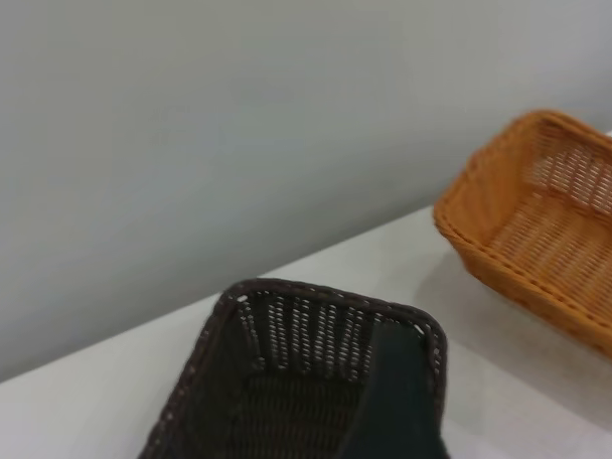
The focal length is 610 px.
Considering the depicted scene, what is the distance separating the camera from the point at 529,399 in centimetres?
58.6

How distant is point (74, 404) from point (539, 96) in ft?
2.364

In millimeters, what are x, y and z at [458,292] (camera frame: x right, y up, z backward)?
(172, -71, -693)

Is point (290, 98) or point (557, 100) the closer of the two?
point (290, 98)

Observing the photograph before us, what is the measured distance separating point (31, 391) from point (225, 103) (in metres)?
0.349

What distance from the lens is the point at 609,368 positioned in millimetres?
605

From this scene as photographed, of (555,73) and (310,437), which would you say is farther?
(555,73)

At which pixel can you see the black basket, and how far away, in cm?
[285, 388], 59.3 cm

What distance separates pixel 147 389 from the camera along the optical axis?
2.034 feet

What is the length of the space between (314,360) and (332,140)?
273 mm

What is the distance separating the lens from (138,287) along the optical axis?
0.724 m

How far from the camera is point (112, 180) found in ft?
2.026

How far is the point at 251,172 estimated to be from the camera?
70.2 cm

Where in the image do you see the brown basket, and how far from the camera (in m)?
[546,225], 0.693 m

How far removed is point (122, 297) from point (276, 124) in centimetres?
26.9

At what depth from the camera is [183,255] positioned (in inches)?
28.66

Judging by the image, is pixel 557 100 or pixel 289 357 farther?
pixel 557 100

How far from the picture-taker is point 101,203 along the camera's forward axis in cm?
62.8

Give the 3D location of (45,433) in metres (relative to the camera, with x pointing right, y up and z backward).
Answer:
(-0.245, -0.193, -0.589)
